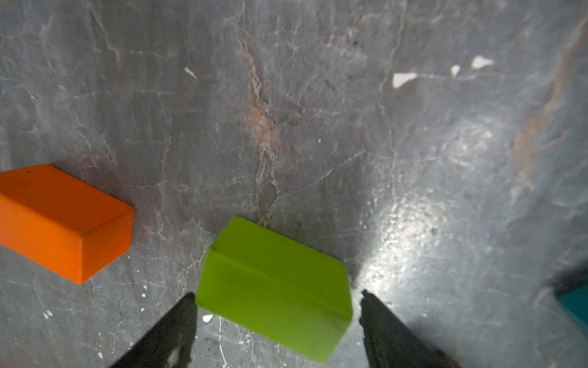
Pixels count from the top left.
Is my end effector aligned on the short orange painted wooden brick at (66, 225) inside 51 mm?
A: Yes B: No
B
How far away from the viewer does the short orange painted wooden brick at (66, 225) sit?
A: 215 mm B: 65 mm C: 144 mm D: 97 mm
D
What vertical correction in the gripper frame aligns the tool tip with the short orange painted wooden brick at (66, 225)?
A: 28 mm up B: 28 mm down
A
